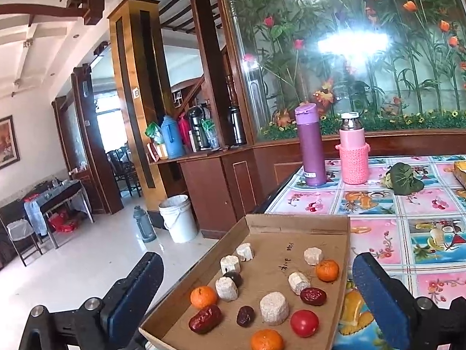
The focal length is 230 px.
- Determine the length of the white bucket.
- 17.7 inches
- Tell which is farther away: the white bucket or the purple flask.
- the white bucket
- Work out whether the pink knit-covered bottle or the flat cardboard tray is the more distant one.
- the pink knit-covered bottle
